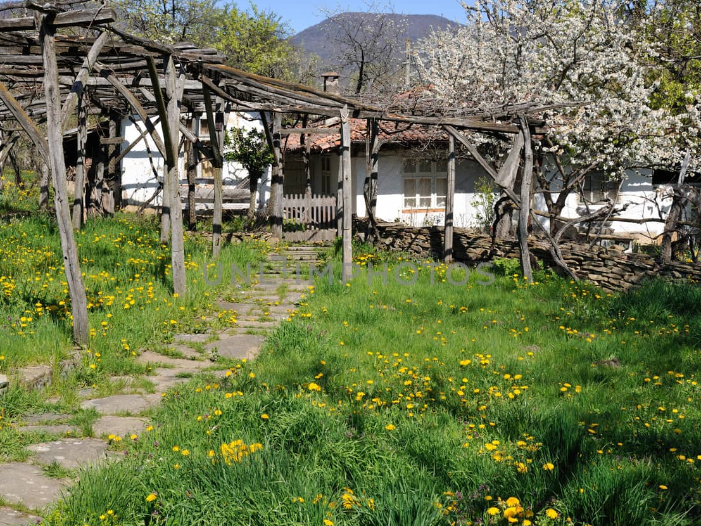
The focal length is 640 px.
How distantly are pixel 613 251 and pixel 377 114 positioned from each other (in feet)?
16.1

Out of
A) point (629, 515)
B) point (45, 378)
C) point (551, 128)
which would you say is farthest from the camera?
point (551, 128)

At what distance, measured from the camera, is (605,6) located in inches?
718

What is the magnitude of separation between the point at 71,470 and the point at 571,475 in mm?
2893

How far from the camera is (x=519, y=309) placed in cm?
862

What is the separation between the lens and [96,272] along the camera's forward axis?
8.67 meters

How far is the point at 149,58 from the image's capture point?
8290 millimetres

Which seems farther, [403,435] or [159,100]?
[159,100]

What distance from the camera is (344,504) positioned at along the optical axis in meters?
3.22

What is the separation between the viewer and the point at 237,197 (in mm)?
21442

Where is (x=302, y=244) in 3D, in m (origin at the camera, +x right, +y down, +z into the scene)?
(-1.12, -0.42, 14.89)

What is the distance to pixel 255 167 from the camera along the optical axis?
1928cm

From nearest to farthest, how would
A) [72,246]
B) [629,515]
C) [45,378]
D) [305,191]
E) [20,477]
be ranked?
[629,515] < [20,477] < [45,378] < [72,246] < [305,191]

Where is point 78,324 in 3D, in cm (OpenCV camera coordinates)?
(-264, 60, 618)

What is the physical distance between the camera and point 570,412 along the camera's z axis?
428 centimetres

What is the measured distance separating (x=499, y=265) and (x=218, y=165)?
5.44 metres

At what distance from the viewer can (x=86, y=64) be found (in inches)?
279

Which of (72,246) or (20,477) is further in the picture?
(72,246)

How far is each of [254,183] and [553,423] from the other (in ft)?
53.0

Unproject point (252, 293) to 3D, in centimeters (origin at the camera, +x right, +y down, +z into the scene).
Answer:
(-153, 47, 995)

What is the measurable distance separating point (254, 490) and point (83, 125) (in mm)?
12534

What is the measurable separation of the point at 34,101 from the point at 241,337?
377 inches
